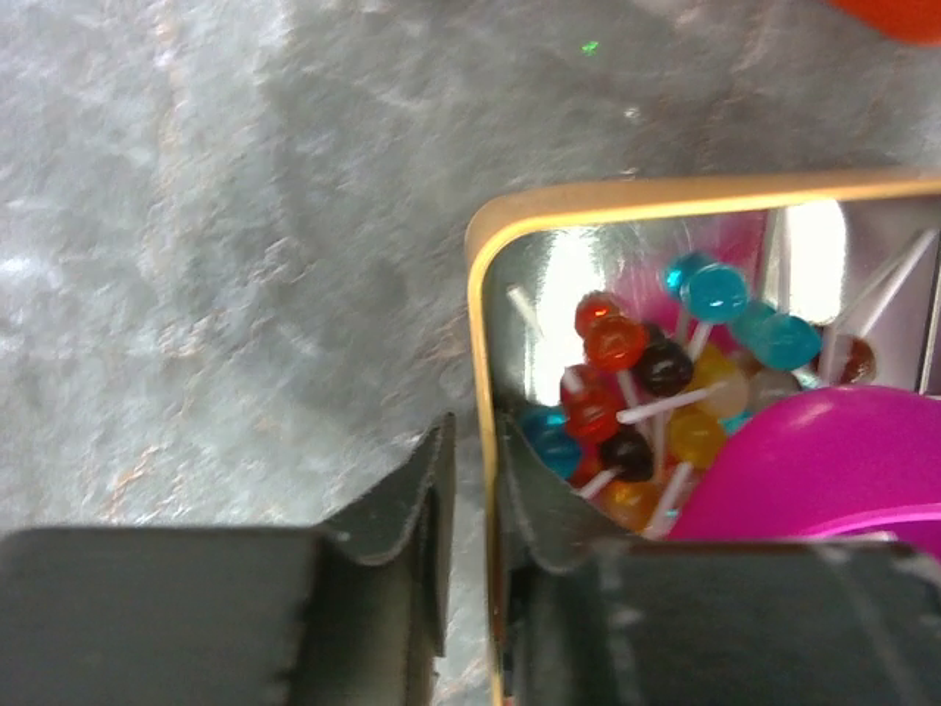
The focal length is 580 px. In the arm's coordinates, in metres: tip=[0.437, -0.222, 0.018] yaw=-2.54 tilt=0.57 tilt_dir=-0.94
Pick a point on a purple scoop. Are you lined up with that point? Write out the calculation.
Purple scoop: pixel (831, 462)
Going straight down, the gripper lands at: (473, 418)
Error right in the image ≈ 0.059 m
Error up in the image ≈ 0.019 m, after correcting for the viewing angle (in raw pixels, the point is below the landing spot)
Image right, in the arm's axes = (cos(yaw), sin(yaw)) = (cos(-2.54), sin(-2.54)) = (-0.824, -0.566)
Image up, in the arm's axes = (-sin(yaw), cos(yaw)) = (0.566, -0.824)
Move = error right × image right + error up × image up = 0.059 × (-0.824, -0.566) + 0.019 × (0.566, -0.824) = (-0.038, -0.049) m
New position = tip + move = (0.437, -0.222) + (-0.038, -0.049) = (0.399, -0.271) m
Length of the move = √((-0.038)² + (-0.049)²) = 0.062 m
Lined up (within 0.02 m)? 0.062 ≥ 0.02, so no
